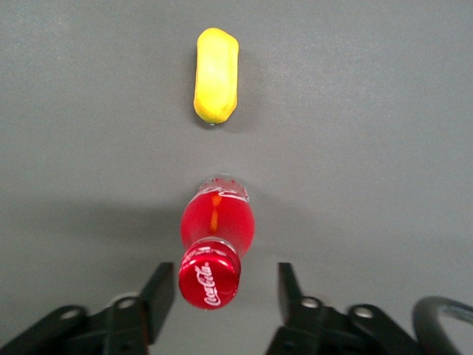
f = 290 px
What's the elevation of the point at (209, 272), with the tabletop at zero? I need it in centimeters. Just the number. 18.5
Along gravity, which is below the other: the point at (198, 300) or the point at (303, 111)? point at (303, 111)
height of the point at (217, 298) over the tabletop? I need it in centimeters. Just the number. 18.4
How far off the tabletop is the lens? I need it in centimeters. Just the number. 29.7
